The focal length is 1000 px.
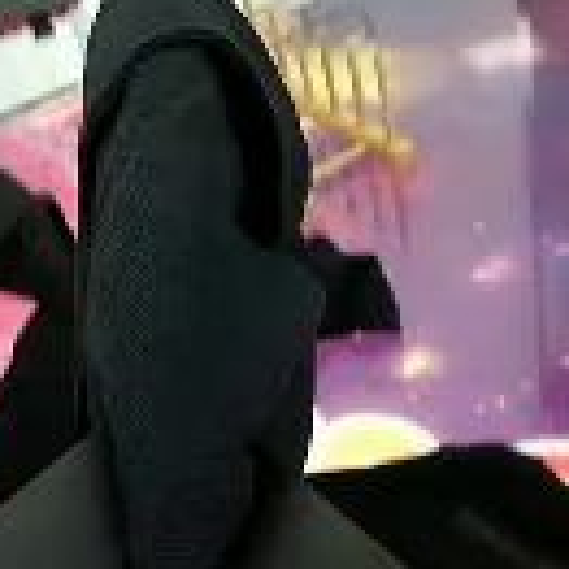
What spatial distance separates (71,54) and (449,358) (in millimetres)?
715

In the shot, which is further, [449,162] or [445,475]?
[449,162]

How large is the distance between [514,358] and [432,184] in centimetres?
23.4

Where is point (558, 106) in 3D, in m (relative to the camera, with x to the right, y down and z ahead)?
(0.248, -0.163, 0.957)

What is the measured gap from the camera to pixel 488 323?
2.425ft

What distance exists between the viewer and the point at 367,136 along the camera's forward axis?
0.975 m

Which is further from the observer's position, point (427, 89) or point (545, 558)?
point (427, 89)

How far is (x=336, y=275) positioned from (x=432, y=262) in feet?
0.253

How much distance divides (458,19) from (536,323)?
0.521 m

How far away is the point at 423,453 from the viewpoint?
2.112 ft

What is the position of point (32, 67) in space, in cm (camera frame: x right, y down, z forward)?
(-30.8, -26.7, 120.2)

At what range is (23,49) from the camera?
118.7 cm

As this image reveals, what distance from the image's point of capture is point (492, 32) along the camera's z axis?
3.614 ft

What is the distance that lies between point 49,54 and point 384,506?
0.808m

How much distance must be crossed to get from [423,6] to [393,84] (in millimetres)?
186

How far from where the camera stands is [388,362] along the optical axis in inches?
28.41

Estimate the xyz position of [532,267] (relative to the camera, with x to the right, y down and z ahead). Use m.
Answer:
(0.185, -0.013, 0.781)

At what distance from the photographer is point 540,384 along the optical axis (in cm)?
68.1

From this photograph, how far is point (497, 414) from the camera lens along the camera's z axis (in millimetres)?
667

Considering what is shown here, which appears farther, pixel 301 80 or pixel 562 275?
pixel 301 80

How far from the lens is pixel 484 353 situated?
714 millimetres
